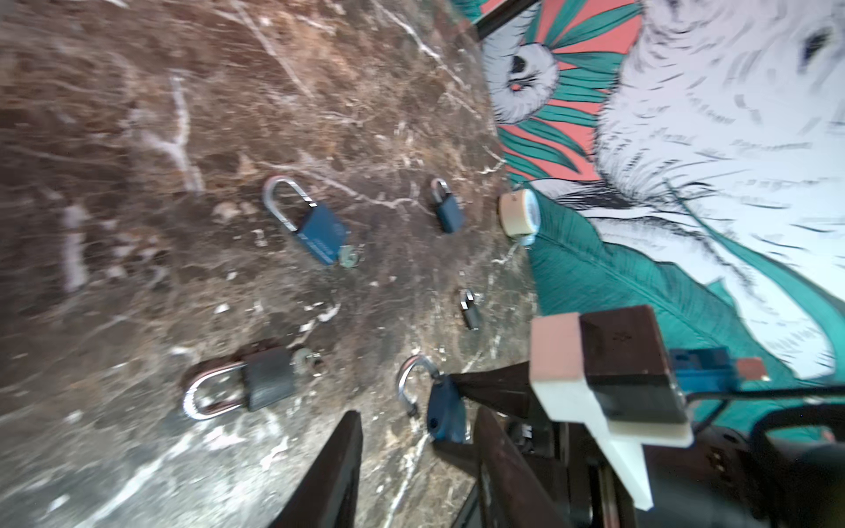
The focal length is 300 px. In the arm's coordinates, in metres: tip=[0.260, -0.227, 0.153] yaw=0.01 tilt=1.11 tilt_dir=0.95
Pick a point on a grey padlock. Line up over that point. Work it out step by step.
Grey padlock: pixel (265, 367)
Spot straight below the gripper: (230, 399)
Offset right in the picture ~ 0.013 m
Offset up in the picture ~ 0.017 m
Picture right, in the arm's axes = (cos(yaw), sin(yaw)) = (cos(0.01), sin(0.01)) = (1.000, 0.010)
Picture up, in the arm's axes = (-sin(yaw), cos(yaw)) = (-0.010, 1.000)
Move = offset right * picture right + offset up * picture up = 0.013 * (1.000, 0.010) + 0.017 * (-0.010, 1.000) = (0.013, 0.017) m
New position = tip + move = (0.260, -0.227) + (0.013, 0.017) = (0.273, -0.210) m
Distance to move = sqrt(0.013**2 + 0.017**2) = 0.021 m
Lined up before the move (within 0.02 m)? 0.021 >= 0.02, so no
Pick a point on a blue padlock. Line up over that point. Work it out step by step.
Blue padlock: pixel (321, 233)
Spot straight below the gripper: (230, 399)
Offset right in the picture ~ 0.040 m
Offset up in the picture ~ 0.111 m
Picture right, in the arm's axes = (cos(yaw), sin(yaw)) = (cos(0.01), sin(0.01)) = (1.000, 0.010)
Picture up, in the arm's axes = (-sin(yaw), cos(yaw)) = (-0.010, 1.000)
Move = offset right * picture right + offset up * picture up = 0.040 * (1.000, 0.010) + 0.111 * (-0.010, 1.000) = (0.039, 0.111) m
New position = tip + move = (0.260, -0.227) + (0.039, 0.111) = (0.299, -0.116) m
Distance to move = sqrt(0.039**2 + 0.111**2) = 0.118 m
Lined up before the move (within 0.02 m)? 0.118 >= 0.02, so no
